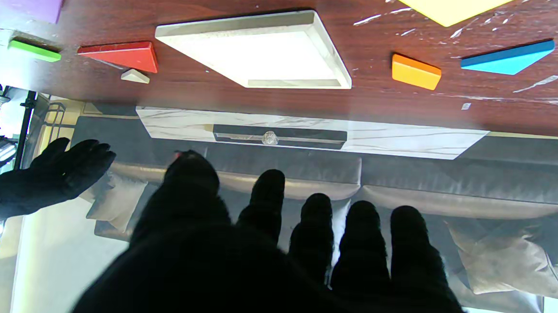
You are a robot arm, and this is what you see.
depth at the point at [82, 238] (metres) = 0.765
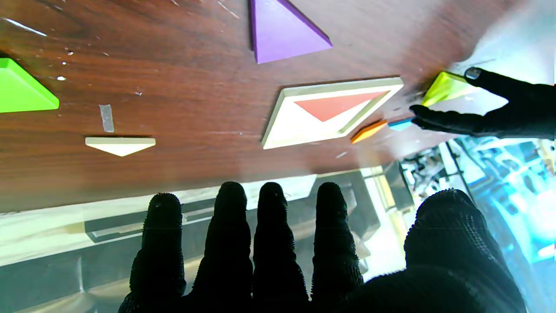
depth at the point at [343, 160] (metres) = 0.747
